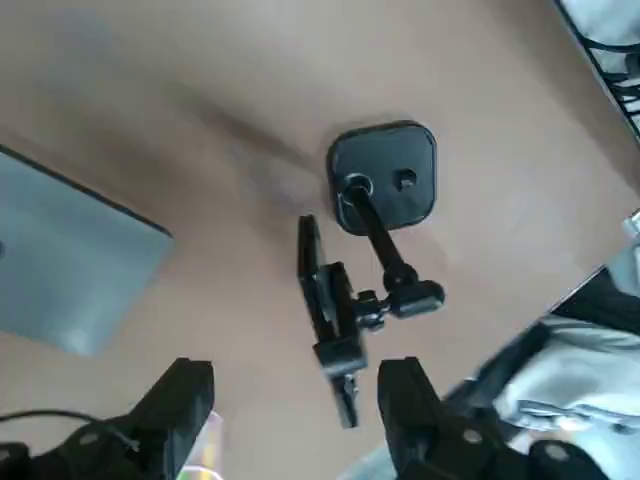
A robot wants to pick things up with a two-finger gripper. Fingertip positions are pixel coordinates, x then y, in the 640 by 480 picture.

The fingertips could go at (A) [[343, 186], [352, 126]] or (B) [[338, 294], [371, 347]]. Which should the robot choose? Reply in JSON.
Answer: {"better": "B", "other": "finger_hits_object"}

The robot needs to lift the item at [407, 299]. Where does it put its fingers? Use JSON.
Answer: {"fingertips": [[390, 316], [410, 241]]}

